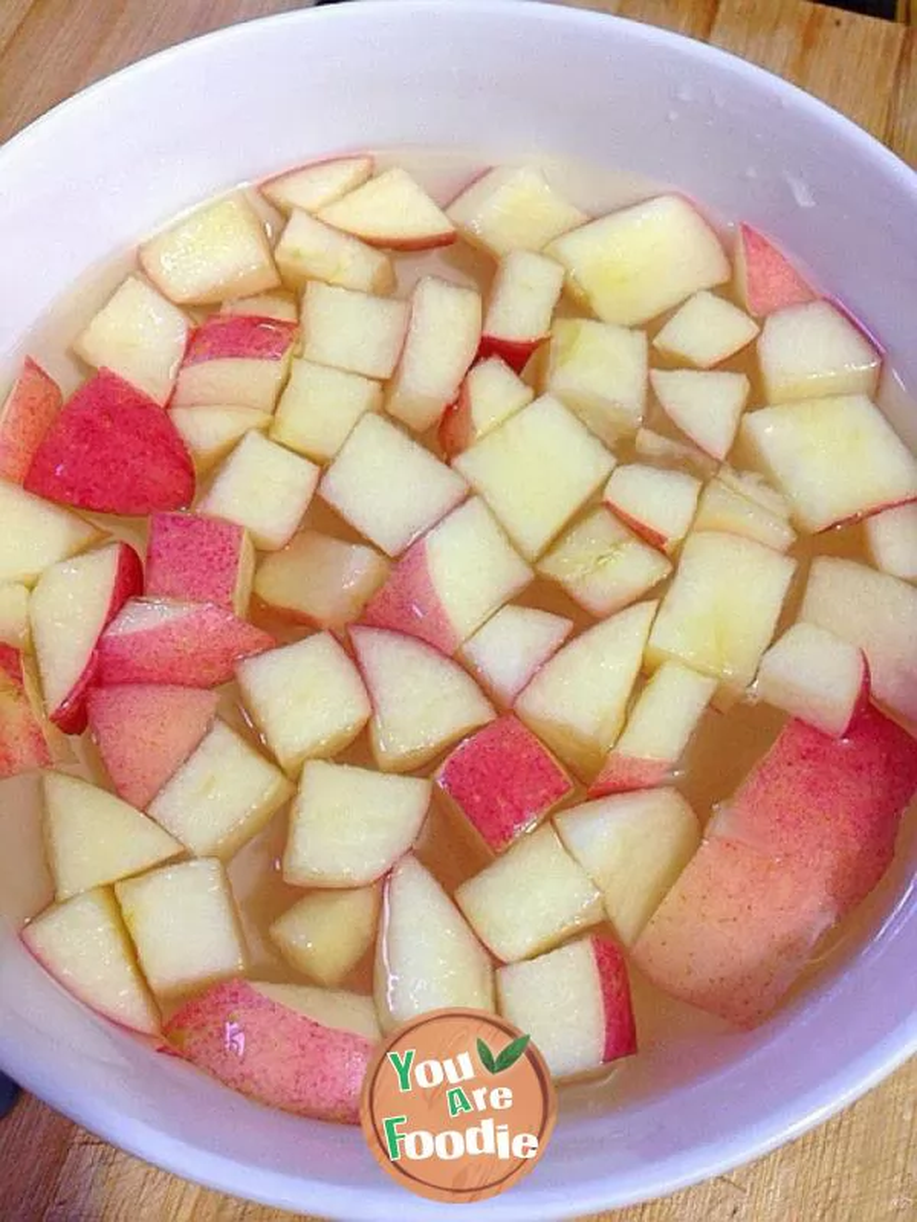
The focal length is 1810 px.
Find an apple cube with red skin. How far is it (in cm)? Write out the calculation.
Pixel: (281, 1044)
Endpoints: (170, 1019), (369, 1065)
Span in the image = sqrt((369 - 170)^2 + (1065 - 1019)^2) = 204 px
True span ≈ 3.3 cm
Depth = focal length * true span / span in the image = 1810 * 3.3 / 204 = 29.3 cm
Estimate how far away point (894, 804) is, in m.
0.317
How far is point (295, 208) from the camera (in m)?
0.386
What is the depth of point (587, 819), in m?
0.311
